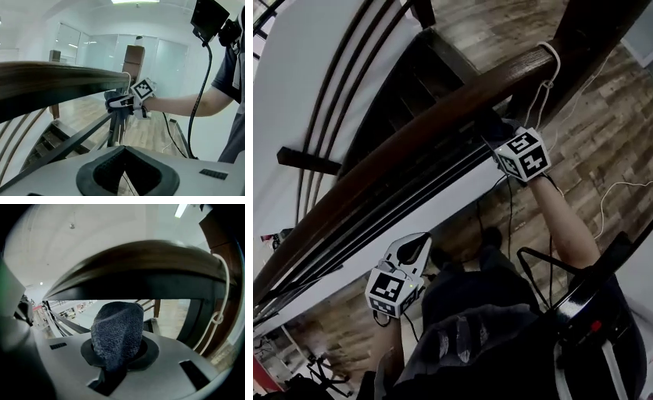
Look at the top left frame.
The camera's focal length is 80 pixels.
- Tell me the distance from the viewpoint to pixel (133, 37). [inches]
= 95.2
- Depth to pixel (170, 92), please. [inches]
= 91.8
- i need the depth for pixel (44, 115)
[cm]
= 125.0
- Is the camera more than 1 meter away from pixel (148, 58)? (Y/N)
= Y
